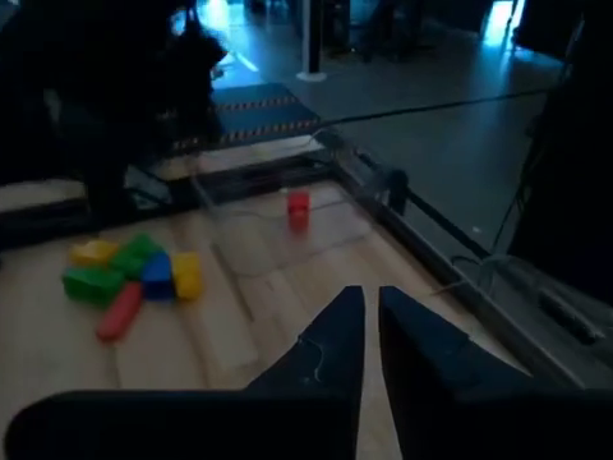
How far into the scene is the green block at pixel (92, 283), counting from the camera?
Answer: Roughly 18.5 inches.
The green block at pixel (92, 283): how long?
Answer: Roughly 2.5 inches.
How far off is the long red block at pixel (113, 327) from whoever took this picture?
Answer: Roughly 17.5 inches.
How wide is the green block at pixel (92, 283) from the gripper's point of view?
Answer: Roughly 1.6 inches.
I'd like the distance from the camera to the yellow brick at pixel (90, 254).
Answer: Roughly 20.0 inches.
